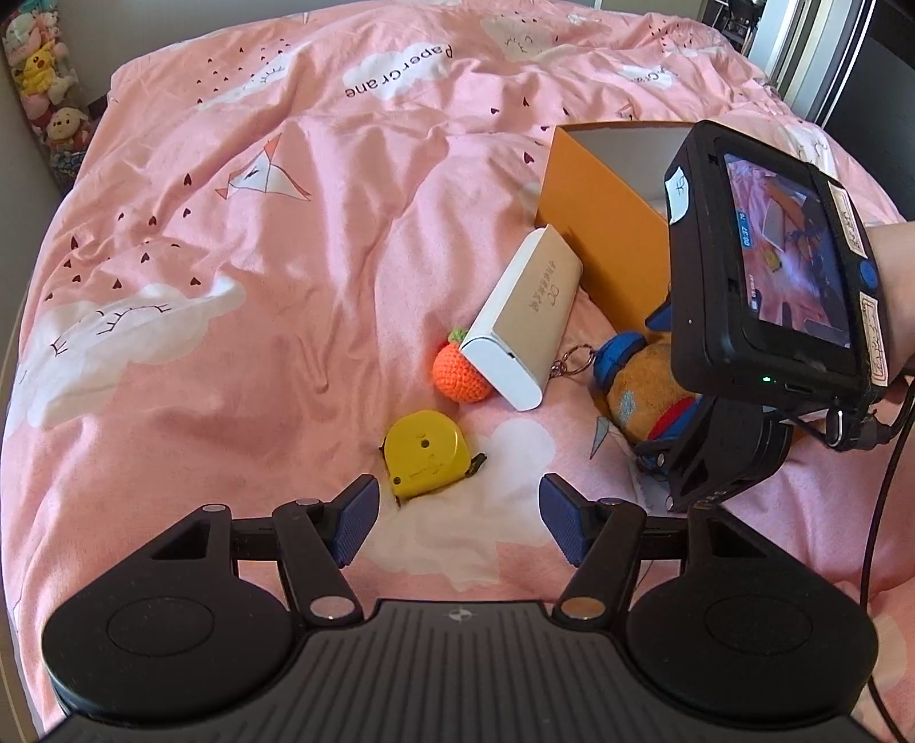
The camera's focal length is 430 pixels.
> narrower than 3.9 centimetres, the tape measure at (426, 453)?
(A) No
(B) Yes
(A)
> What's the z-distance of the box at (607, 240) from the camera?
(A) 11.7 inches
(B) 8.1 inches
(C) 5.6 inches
(A)
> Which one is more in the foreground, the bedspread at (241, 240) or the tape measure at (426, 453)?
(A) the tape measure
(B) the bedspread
(A)
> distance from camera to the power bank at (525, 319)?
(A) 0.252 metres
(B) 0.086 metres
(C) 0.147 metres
(A)
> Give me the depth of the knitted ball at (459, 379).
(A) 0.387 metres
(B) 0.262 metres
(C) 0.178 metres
(B)
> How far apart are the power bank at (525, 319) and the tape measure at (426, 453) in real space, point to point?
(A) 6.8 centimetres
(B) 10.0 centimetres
(B)
